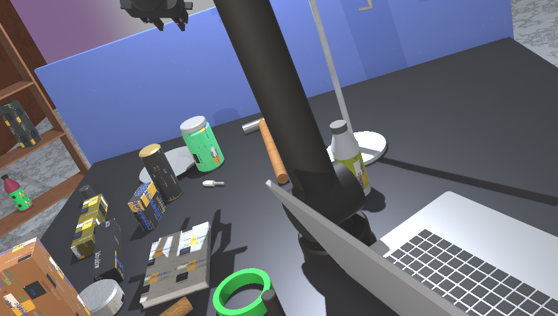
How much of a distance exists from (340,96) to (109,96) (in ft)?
2.488

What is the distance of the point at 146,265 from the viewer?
0.934 meters

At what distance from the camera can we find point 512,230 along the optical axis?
2.265 ft

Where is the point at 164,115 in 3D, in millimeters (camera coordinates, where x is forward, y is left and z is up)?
(1428, 345, 128)

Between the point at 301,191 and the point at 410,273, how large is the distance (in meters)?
0.198

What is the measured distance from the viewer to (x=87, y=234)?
1046 mm

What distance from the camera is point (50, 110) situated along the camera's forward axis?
91.56 inches

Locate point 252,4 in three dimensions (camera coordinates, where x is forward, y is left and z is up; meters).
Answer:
(0.615, 0.034, 0.198)

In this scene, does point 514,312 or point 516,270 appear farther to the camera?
point 516,270

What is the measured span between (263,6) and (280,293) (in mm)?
433

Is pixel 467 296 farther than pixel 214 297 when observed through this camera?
No

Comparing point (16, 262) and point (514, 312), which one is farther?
point (16, 262)

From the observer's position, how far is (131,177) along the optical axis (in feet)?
4.331

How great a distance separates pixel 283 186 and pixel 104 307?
0.418 meters

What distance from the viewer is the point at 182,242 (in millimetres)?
934

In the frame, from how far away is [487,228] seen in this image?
708mm

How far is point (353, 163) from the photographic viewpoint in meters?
0.859
